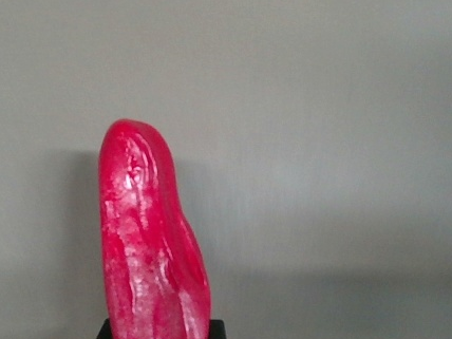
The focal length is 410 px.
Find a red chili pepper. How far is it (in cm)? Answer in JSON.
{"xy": [158, 301], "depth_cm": 13.1}
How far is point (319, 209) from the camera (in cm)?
22.4
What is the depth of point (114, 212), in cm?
13.3
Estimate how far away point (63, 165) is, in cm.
19.1
